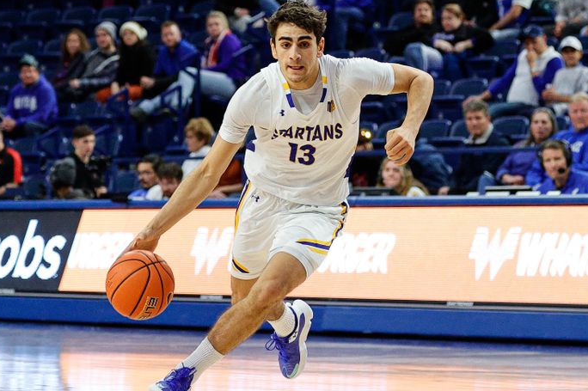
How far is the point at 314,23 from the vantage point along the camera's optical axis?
6324mm

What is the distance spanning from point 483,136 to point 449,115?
7.44 feet

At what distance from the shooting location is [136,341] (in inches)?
427

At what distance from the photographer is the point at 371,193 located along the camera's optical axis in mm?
11692

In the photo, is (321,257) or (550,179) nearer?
(321,257)

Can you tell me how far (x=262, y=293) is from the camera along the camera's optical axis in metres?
5.90

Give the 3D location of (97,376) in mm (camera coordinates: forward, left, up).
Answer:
(7667, 1245, -1150)

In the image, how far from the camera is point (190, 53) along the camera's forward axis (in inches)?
653

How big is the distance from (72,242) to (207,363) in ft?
24.3

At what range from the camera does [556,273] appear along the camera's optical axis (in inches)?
411

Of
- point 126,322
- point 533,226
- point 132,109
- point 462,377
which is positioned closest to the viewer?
point 462,377

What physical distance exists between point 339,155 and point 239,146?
0.55 meters

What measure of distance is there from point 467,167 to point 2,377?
667cm

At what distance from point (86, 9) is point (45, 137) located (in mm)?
4499

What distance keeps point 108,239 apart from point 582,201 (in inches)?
194

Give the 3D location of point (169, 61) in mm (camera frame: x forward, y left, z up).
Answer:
(16793, 1719, 1856)

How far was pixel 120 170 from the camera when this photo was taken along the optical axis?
16519 millimetres

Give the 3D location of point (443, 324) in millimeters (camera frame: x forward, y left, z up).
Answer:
(10853, -1332, -1152)

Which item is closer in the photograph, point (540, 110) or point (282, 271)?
point (282, 271)

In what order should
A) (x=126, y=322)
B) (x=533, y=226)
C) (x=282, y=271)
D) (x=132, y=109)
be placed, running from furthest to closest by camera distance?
(x=132, y=109) > (x=126, y=322) > (x=533, y=226) > (x=282, y=271)

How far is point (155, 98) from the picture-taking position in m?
16.8

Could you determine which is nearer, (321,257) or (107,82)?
(321,257)

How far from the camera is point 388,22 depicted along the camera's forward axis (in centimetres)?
1820
